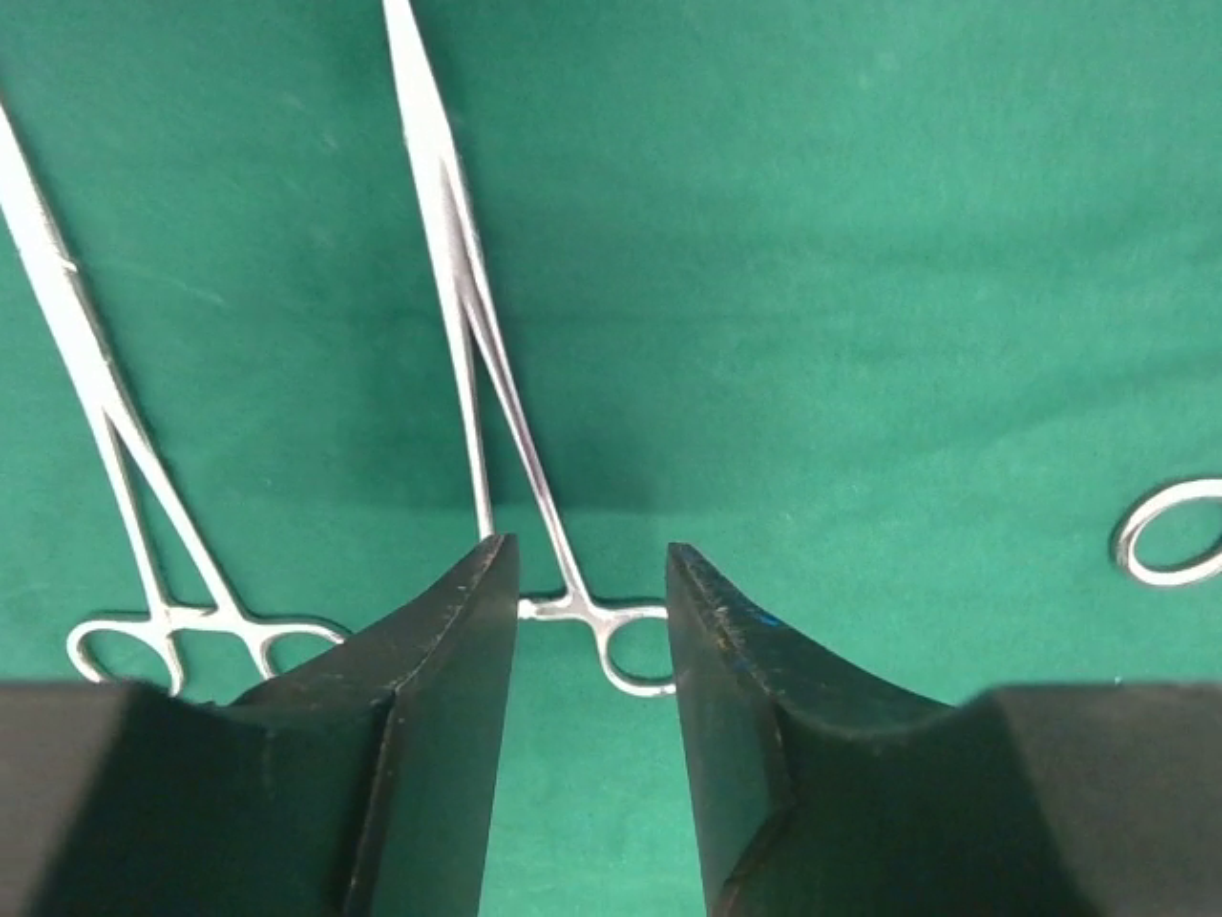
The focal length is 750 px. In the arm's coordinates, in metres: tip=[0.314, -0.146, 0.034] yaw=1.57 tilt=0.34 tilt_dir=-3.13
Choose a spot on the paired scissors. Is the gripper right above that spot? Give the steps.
Paired scissors: pixel (117, 428)
Spot straight below the gripper: (590, 514)
Gap right in the picture ≈ -0.097 m
Gap up in the picture ≈ 0.020 m
Picture right, in the arm's axes = (cos(yaw), sin(yaw)) = (cos(1.57), sin(1.57)) = (0.001, 1.000)
Picture up, in the arm's axes = (-sin(yaw), cos(yaw)) = (-1.000, 0.001)
Move = gap right × picture right + gap up × picture up = -0.097 × (0.001, 1.000) + 0.020 × (-1.000, 0.001) = (-0.020, -0.097) m
Target = tip + move = (0.314, -0.146) + (-0.020, -0.097) = (0.294, -0.243) m
Length of the move = √((-0.020)² + (-0.097)²) = 0.099 m
Lined up (within 0.02 m)? 0.099 ≥ 0.02, so no
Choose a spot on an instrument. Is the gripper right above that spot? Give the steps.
Instrument: pixel (1177, 495)
Spot straight below the gripper: (590, 514)
Gap right in the picture ≈ 0.121 m
Gap up in the picture ≈ 0.008 m
Picture right, in the arm's axes = (cos(yaw), sin(yaw)) = (cos(1.57), sin(1.57)) = (0.001, 1.000)
Picture up, in the arm's axes = (-sin(yaw), cos(yaw)) = (-1.000, 0.001)
Move = gap right × picture right + gap up × picture up = 0.121 × (0.001, 1.000) + 0.008 × (-1.000, 0.001) = (-0.008, 0.121) m
Target = tip + move = (0.314, -0.146) + (-0.008, 0.121) = (0.306, -0.025) m
Length of the move = √((-0.008)² + 0.121²) = 0.121 m
Lined up (within 0.02 m)? 0.121 ≥ 0.02, so no
